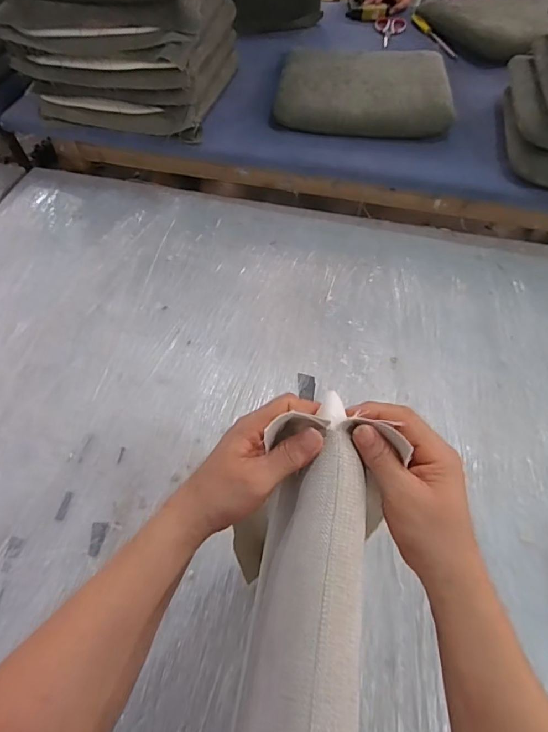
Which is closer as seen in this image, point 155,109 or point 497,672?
point 497,672

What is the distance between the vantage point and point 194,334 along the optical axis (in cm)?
93.4

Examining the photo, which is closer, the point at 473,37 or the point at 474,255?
the point at 474,255

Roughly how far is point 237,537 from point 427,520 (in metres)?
0.36

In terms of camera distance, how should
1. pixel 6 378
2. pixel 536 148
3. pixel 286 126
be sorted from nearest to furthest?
pixel 6 378 → pixel 536 148 → pixel 286 126

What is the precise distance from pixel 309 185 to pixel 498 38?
720 mm

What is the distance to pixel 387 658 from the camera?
672 mm

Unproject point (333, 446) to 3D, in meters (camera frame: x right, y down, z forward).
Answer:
(0.046, 0.062, 0.364)

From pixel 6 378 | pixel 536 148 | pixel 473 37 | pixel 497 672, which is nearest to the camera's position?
pixel 497 672

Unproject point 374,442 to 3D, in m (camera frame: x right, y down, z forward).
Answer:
(0.079, 0.059, 0.370)

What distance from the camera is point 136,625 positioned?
34.7cm

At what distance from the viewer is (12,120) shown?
3.689ft

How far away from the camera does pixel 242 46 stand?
130.9 cm

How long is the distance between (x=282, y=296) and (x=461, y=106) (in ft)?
2.44

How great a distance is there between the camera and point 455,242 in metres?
1.08

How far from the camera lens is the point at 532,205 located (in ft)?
3.44

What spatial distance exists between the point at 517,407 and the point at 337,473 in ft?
2.16

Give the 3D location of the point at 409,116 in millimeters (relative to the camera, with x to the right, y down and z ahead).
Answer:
(318, -592, 1013)

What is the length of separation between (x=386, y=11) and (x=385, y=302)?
1119mm

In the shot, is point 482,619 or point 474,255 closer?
point 482,619

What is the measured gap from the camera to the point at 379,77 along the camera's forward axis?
3.595 ft

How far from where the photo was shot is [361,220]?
1102mm

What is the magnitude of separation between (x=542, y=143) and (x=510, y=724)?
1014 mm
